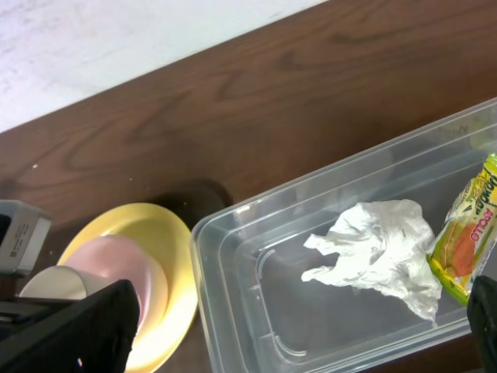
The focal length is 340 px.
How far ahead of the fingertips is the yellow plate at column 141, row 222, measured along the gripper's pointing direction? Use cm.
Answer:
25.6 cm.
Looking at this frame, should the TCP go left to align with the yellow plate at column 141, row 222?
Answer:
Yes.
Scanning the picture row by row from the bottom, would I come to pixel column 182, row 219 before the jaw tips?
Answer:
No.
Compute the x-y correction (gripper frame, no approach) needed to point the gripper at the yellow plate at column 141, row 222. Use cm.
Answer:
Left 17.8 cm, down 12.5 cm.
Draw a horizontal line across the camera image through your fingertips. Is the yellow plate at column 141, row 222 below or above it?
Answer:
Above.
